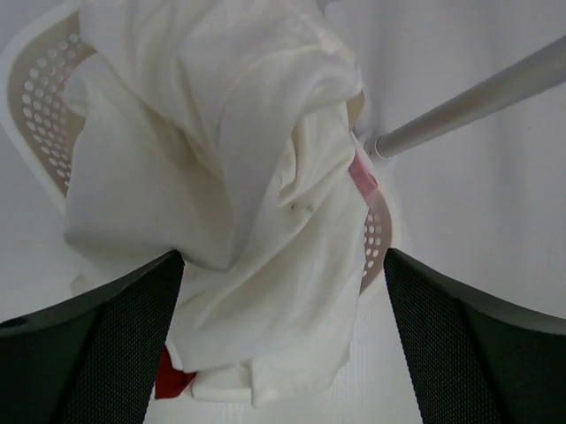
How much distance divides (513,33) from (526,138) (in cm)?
14.7

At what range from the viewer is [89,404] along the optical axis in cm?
8.0

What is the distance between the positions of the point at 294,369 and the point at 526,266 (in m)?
0.362

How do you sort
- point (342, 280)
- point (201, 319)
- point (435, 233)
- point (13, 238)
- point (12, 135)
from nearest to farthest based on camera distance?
point (201, 319)
point (342, 280)
point (12, 135)
point (13, 238)
point (435, 233)

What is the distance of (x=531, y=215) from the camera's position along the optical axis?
0.450 meters

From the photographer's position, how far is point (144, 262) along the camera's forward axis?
165 mm

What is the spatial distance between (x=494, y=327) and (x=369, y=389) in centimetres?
37.1

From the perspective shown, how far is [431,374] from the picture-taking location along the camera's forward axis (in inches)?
4.04

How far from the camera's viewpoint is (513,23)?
471 millimetres

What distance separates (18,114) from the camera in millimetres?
276

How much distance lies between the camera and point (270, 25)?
5.24 inches

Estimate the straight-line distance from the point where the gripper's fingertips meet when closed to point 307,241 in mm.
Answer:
65

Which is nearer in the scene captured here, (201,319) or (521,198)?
(201,319)

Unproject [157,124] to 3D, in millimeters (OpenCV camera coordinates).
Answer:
(-65, -46, 175)

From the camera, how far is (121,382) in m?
0.094

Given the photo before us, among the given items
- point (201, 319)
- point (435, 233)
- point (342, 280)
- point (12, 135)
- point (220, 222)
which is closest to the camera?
point (220, 222)

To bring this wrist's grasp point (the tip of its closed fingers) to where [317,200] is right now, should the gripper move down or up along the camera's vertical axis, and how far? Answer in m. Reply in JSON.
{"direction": "up", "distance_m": 0.027}

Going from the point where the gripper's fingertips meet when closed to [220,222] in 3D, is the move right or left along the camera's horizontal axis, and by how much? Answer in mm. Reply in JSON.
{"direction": "left", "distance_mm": 29}

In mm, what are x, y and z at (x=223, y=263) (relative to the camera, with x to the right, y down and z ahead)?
(-27, 21, 151)

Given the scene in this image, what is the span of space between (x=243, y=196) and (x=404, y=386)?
373 mm

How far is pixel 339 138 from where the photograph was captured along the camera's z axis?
21.1 cm

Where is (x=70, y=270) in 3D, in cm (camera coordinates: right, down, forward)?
(-21.7, 5.6, 34.4)

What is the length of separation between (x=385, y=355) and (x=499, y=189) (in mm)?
259

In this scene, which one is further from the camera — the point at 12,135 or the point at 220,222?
the point at 12,135

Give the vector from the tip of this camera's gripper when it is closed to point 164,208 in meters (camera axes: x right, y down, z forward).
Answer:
(-0.055, -0.020, 0.012)

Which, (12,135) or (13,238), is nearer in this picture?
(12,135)

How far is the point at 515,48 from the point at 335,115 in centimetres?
41.7
